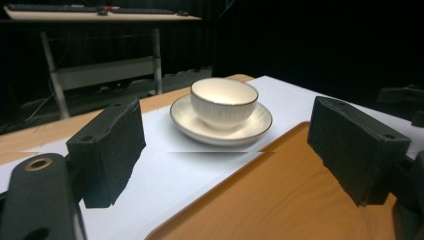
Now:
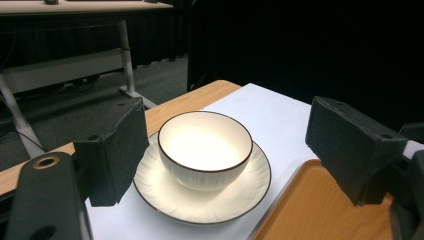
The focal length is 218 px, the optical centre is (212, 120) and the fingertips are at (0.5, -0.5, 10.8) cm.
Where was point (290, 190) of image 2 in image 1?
[287, 136]
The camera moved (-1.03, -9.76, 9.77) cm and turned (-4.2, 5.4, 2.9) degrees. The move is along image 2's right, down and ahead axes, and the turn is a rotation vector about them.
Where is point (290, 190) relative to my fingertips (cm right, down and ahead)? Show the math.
Same point in image 1: (287, 136)
Lens distortion: small
Without the rotation = (287, 136) rotated by (4.2, -5.4, -2.9) degrees = (265, 117)
Parallax in y = 117 − 190 = -73 px
Pixels from centre = 117 − 120 = -3 px
Depth = (focal length × move down − pixels from centre × move ahead) ÷ parallax = (218 × (-9.76) − (-3) × 9.77) ÷ (-73) = (-2127.68 − (-29.31)) ÷ (-73) = -2098.37 ÷ (-73) = 28.7 cm
Right of the camera ≈ 10.4 cm
Down from the camera ≈ 9.4 cm
From the fingertips = (right, down, depth) − fingertips = (10.4, 9.4, 28.7) − (0.5, -0.5, 10.8) = (9.9, 9.9, 17.9) cm
Between the fingers? no
